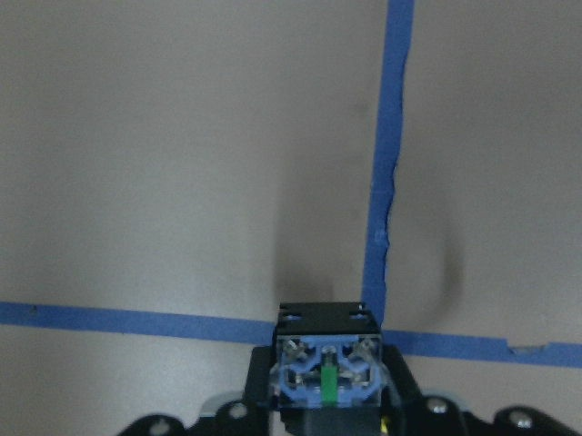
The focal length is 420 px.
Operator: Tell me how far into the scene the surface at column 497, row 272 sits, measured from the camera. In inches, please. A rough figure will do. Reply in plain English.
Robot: Seen from the camera, the surface at column 497, row 272 lies at a depth of 6 in.
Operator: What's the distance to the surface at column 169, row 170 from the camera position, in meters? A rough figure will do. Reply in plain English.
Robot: The distance between the lens and the surface at column 169, row 170 is 0.17 m.
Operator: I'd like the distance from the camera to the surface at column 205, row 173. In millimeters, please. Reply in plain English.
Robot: The z-distance from the camera to the surface at column 205, row 173 is 166 mm.
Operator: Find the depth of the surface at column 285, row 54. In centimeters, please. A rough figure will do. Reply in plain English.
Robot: From where the picture was taken, the surface at column 285, row 54 is about 16 cm away.
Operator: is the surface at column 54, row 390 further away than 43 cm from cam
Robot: Nope
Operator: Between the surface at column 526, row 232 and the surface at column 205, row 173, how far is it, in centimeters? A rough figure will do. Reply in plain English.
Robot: The segment joining the surface at column 205, row 173 and the surface at column 526, row 232 has a length of 13 cm.
